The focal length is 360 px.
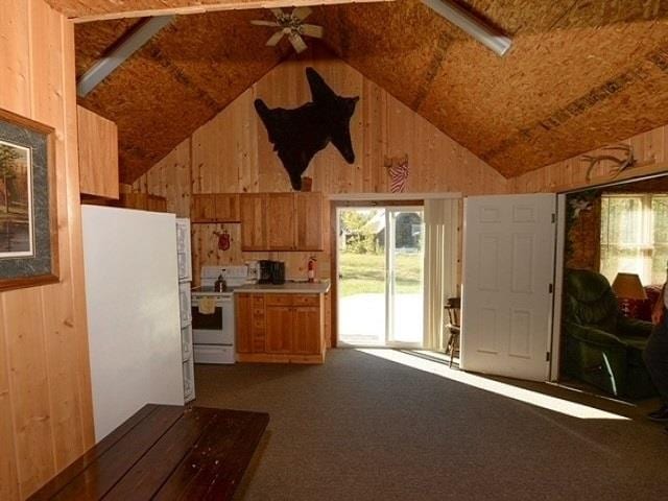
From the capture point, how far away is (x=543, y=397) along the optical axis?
11.9 feet

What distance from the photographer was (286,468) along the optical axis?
2533 mm

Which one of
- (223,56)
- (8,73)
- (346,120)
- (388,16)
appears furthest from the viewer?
(346,120)

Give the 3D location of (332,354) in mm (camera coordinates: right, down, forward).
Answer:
(-22, 1433, 5023)

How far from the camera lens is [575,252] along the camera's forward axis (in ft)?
16.9

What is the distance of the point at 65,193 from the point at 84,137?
1.66 feet

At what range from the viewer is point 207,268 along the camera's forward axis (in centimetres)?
525

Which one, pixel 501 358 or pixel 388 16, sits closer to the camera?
pixel 388 16

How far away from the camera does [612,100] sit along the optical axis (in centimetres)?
277

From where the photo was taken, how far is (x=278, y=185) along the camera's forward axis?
5.18m

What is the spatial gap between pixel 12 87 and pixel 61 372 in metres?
1.07

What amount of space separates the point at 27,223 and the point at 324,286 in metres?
3.67

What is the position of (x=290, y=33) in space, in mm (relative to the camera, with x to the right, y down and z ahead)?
(-434, -2170, 3648)

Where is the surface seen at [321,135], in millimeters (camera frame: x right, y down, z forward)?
(-166, -1594, 5031)

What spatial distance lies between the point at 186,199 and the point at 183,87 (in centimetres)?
165

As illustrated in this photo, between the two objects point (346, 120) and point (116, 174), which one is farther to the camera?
point (346, 120)

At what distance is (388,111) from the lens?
5.02m

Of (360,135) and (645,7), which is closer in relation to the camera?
(645,7)

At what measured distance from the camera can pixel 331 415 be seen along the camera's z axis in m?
3.27

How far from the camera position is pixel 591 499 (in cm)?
222

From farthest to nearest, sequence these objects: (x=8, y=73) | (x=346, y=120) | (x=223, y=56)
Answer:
(x=346, y=120) → (x=223, y=56) → (x=8, y=73)

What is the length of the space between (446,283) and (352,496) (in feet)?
11.1

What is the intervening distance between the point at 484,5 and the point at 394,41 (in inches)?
50.4
